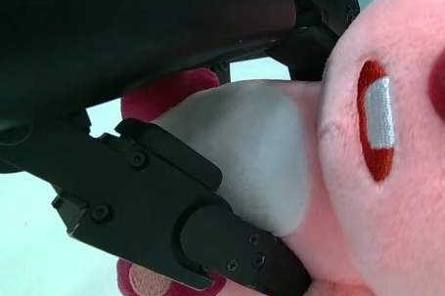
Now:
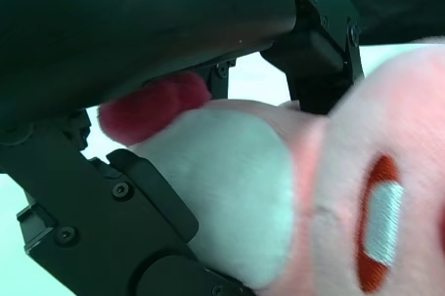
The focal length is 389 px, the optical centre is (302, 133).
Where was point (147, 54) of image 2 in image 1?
on the gripper
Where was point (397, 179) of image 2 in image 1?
moved
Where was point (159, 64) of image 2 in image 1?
on the gripper
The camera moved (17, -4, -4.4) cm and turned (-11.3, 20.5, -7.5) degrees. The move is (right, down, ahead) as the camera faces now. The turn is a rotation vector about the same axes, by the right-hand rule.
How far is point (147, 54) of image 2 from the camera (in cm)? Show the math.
Same point in image 1: it moves with the camera, so can't triangulate
Depth by eye ≈ 6.5 cm
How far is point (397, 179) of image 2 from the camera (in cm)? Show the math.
Same point in image 1: it moved, so can't triangulate
Depth by eye ≈ 7.2 cm
